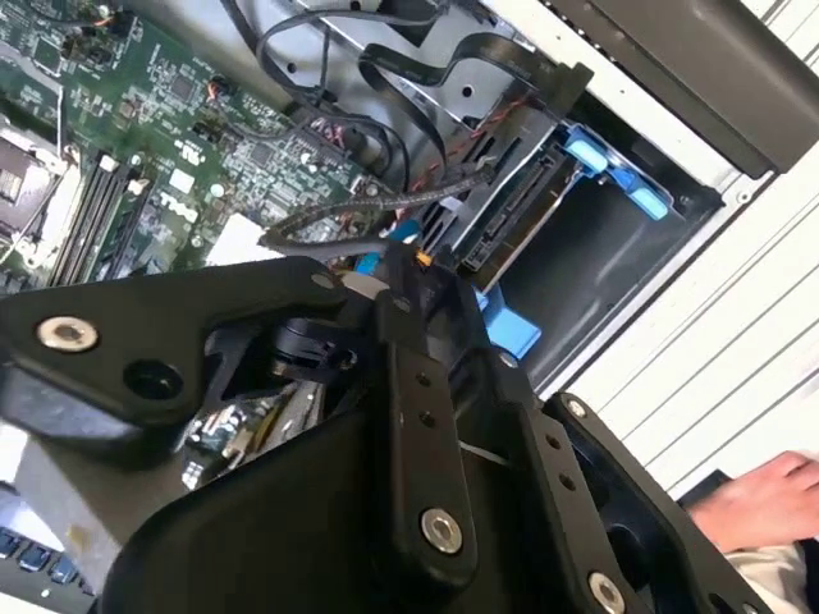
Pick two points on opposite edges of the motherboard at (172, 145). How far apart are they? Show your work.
Real size ≈ 19.2 cm
Edge pixels: (39, 145), (335, 145)
Size in the image = 335 - 39 = 296 px
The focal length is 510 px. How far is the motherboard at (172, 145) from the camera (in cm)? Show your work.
Depth = focal length * real size / size in the image = 510 * 19.2 / 296 = 33.1 cm
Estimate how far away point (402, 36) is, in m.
0.226
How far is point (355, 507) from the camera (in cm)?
7.5
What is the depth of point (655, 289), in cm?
20.1
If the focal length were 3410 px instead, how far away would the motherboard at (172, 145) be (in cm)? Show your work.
Depth = focal length * real size / size in the image = 3410 * 19.2 / 296 = 221.2 cm
